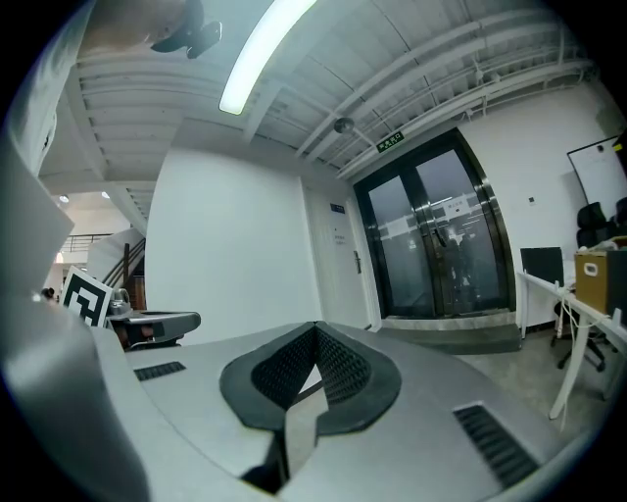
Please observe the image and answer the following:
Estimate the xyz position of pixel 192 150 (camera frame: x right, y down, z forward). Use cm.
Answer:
(-109.7, -89.8, 92.5)

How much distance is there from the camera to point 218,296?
2.971 feet

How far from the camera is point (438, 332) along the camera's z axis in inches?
56.22

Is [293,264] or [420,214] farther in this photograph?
[420,214]

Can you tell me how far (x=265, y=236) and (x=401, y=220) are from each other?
1915mm

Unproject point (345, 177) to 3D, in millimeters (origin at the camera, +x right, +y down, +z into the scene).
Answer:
(501, -1247, 2322)

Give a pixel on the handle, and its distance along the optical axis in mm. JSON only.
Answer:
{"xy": [358, 264], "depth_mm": 2110}

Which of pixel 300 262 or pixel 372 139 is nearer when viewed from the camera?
pixel 300 262

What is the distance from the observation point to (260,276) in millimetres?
1143

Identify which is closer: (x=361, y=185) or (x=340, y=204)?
(x=340, y=204)

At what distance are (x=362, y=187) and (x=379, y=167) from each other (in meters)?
0.454

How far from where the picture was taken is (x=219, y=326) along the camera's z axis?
858 millimetres

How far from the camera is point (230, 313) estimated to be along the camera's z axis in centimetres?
93.0

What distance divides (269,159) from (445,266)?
2516 mm

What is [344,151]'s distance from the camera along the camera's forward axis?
1835 millimetres

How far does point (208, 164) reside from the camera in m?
1.011

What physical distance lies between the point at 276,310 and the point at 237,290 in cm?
36.3

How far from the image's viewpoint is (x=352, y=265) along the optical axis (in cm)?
202.2
